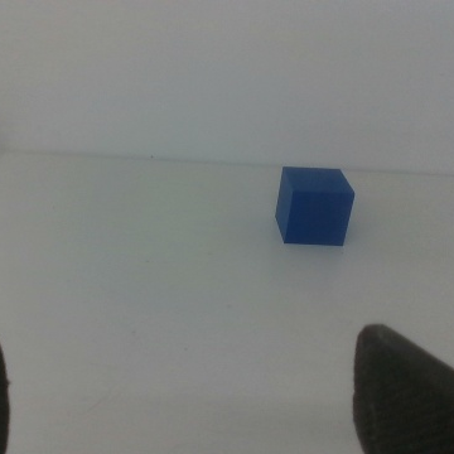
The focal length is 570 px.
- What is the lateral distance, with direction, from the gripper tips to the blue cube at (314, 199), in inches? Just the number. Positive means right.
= +4.6
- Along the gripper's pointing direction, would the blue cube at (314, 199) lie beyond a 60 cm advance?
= no
